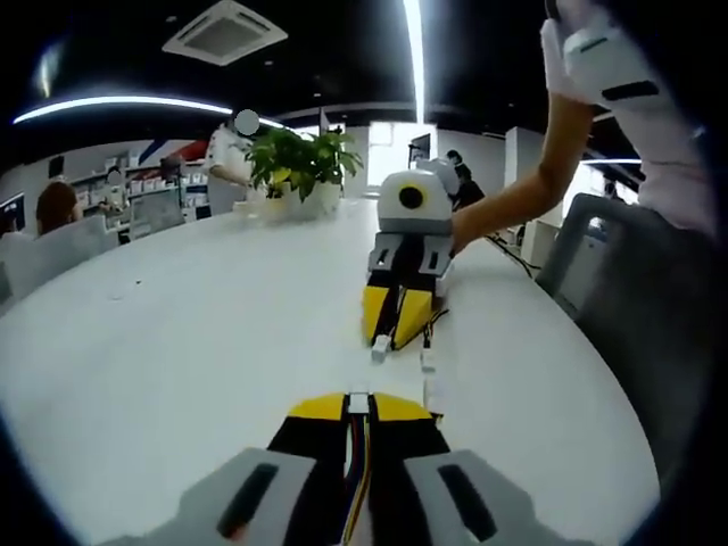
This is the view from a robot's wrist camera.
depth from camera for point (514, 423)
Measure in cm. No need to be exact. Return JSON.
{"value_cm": 10}

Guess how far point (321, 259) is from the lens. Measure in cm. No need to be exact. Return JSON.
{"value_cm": 37}

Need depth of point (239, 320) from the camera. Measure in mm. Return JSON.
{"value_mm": 199}

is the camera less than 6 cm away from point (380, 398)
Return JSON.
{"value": false}

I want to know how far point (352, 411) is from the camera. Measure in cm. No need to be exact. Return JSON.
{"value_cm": 11}

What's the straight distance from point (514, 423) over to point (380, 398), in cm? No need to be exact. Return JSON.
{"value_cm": 8}

